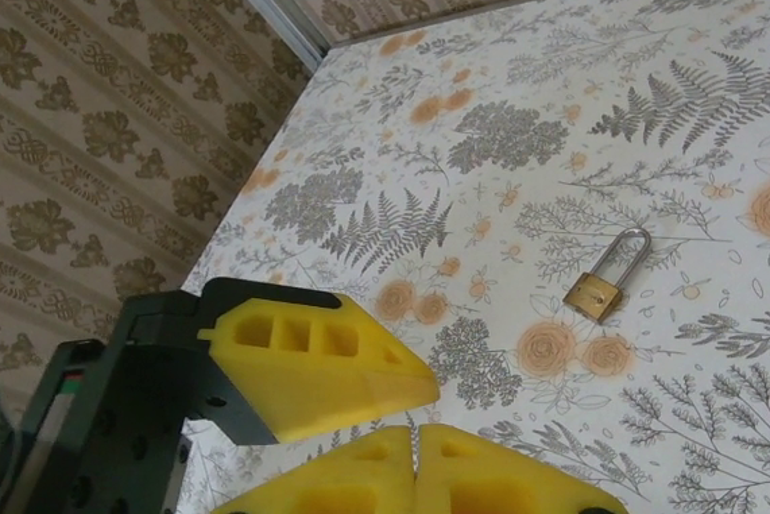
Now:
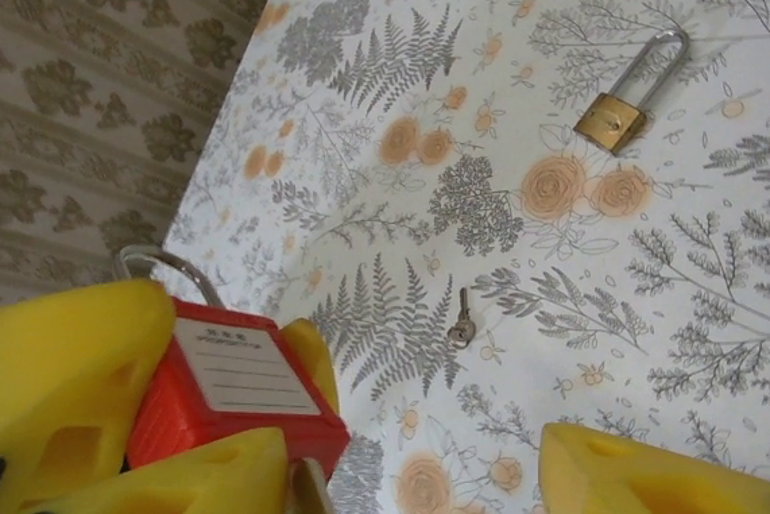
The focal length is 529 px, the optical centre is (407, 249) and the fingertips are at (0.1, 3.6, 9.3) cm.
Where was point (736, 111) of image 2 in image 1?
[694, 294]
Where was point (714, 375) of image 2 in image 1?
out of view
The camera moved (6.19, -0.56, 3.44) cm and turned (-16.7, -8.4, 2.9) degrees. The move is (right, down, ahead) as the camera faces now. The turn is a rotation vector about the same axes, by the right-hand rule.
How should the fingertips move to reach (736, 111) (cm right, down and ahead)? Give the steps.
Match in image 1: (694, 294)
Lens distortion: small
With the camera's turn undone = (694, 294) rotated by (16.7, 8.4, -2.9) degrees = (811, 116)
Shift in x = 811 - 736 = 75 px
Pixels from centre = 811 - 407 = 404 px
Depth = (focal length * move right - pixels from centre * move ahead) / shift = (529 * 6.19 - 404 * 3.44) / 75 = (3274.51 - 1389.76) / 75 = 1884.75 / 75 = 25.1 cm
Right of the camera ≈ 15.9 cm
Down from the camera ≈ -6.6 cm
From the fingertips = (right, down, depth) - fingertips = (15.9, -6.6, 25.1) - (0.1, 3.6, 9.3) = (15.8, -10.2, 15.8) cm
Would the fingertips close on that exact spot? no
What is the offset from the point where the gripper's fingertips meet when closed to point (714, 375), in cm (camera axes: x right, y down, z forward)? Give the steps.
Match in image 1: out of view, so can't triangulate
Depth ≈ 22.8 cm
Right of the camera ≈ 13.4 cm
Down from the camera ≈ 5.5 cm
From the fingertips = (right, down, depth) - fingertips = (13.4, 5.5, 22.8) - (0.1, 3.6, 9.3) = (13.3, 1.9, 13.5) cm
Would the fingertips close on that exact spot? no
